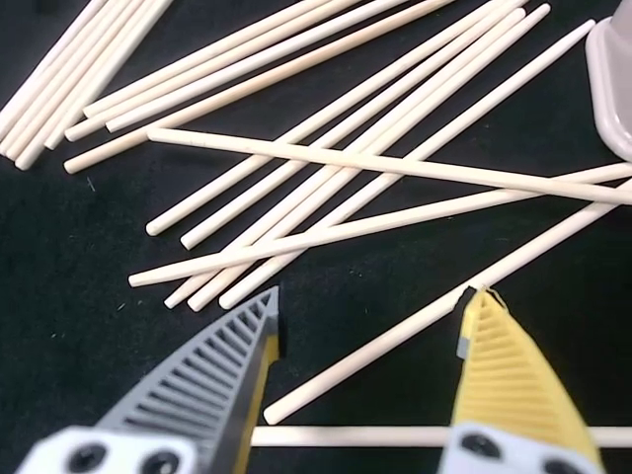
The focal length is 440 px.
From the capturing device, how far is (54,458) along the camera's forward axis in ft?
0.232

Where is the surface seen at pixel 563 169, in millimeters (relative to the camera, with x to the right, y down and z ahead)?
(97, -28, 173)

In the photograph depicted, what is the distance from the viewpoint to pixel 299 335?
165 millimetres

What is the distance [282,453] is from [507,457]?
100 millimetres

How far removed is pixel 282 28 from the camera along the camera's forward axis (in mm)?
199

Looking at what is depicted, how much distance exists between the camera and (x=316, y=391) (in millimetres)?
157

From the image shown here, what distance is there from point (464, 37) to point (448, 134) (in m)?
0.048

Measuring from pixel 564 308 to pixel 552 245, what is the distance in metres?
0.023

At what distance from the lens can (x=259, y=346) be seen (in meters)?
0.109

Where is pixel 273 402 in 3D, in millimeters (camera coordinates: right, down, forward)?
(-14, 58, 160)

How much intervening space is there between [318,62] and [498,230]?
0.103m

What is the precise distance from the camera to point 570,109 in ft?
0.587

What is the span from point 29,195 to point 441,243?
0.555 ft

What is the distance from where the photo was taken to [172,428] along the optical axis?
8.2cm

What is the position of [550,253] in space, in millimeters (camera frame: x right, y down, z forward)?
(88, 4, 165)

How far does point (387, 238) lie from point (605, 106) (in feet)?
0.321

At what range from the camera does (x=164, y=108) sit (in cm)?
19.3

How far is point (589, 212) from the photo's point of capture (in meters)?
0.166
